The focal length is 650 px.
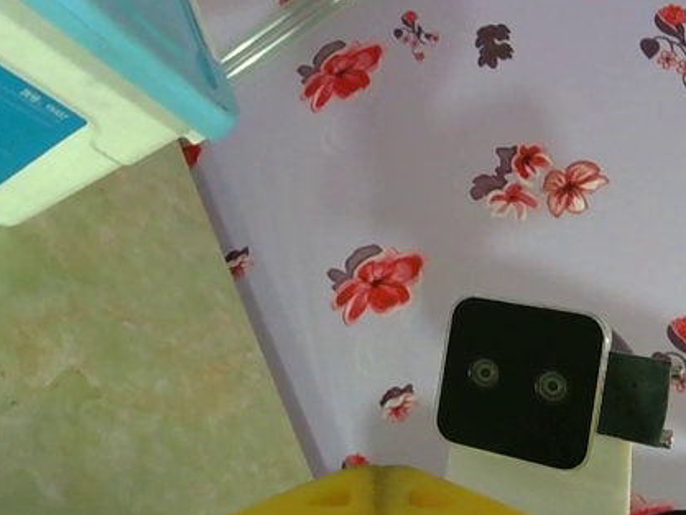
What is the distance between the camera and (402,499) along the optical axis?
7.8 cm

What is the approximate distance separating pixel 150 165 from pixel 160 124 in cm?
33.4

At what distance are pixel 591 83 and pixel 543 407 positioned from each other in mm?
636

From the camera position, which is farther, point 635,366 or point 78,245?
point 78,245

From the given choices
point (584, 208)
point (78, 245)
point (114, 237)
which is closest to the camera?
point (78, 245)

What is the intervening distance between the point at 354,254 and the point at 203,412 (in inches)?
11.50

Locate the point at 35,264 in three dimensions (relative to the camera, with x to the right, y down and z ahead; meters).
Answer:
(-0.219, 0.005, 0.470)

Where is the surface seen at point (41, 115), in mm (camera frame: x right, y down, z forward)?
(-172, -81, 376)

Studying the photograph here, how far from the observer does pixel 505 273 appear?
704mm

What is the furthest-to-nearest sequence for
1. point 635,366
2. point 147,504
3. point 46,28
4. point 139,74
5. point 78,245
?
1. point 78,245
2. point 147,504
3. point 139,74
4. point 46,28
5. point 635,366

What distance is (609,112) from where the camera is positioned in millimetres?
696

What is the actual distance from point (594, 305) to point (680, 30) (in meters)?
0.316

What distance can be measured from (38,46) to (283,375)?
508mm

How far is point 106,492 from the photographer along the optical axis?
41.3cm

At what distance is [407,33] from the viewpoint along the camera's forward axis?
806 mm

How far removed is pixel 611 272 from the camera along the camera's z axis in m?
0.663

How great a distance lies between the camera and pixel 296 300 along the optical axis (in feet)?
2.596

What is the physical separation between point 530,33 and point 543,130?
0.403 feet

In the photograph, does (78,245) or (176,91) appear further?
(78,245)

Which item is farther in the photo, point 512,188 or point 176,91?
point 512,188

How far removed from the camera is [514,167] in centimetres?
72.4

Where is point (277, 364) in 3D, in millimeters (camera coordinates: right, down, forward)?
(-77, 127, 771)

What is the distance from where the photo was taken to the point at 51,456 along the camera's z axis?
0.392 metres
